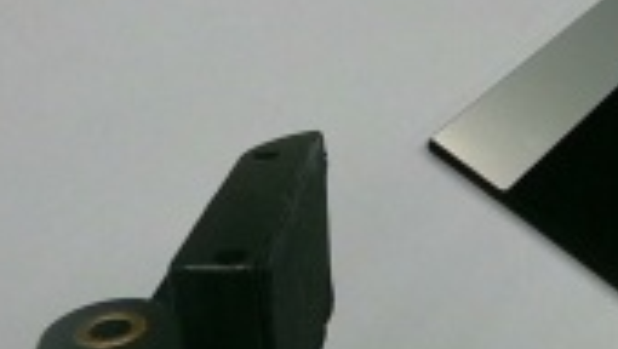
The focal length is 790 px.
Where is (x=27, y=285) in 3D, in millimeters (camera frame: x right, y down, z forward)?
(-69, 28, 210)

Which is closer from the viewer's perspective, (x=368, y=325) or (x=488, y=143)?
(x=368, y=325)

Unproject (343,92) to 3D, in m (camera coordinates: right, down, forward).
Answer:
(0.012, -0.026, 0.254)

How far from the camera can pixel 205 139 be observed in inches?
9.47

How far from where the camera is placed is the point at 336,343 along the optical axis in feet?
0.66

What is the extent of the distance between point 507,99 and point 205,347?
0.631ft

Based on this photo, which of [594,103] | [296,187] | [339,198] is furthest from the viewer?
[594,103]

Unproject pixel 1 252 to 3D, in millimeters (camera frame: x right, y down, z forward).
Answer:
(-77, 21, 216)

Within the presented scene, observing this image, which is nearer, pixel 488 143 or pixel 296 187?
pixel 296 187

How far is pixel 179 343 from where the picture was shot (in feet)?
0.25

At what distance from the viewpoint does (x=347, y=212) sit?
0.739 ft

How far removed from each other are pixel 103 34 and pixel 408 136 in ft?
0.34

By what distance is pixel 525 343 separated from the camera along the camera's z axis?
0.20m

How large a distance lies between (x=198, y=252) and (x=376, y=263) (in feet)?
0.45

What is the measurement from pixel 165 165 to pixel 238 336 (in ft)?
0.52

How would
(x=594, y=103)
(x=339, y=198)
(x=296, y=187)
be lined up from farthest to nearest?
(x=594, y=103), (x=339, y=198), (x=296, y=187)

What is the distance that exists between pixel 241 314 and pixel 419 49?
202 mm

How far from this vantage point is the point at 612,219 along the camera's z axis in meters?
0.22

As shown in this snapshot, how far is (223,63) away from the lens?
10.27 inches

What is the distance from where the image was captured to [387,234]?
0.22m

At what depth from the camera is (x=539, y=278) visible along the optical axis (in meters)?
0.21

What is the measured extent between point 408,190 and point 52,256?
97 mm

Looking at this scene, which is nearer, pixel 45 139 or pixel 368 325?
pixel 368 325
